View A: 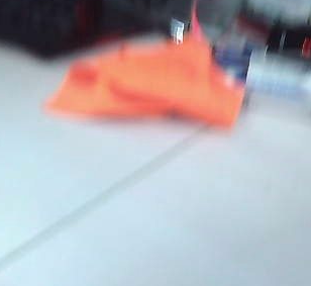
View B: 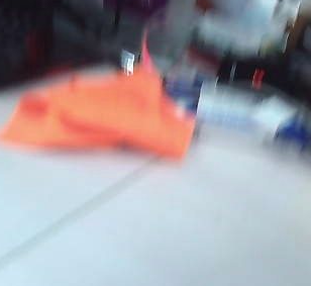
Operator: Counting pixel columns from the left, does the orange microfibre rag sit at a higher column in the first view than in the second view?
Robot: yes
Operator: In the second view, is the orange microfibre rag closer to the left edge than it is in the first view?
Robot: yes
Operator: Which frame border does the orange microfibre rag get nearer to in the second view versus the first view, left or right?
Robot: left
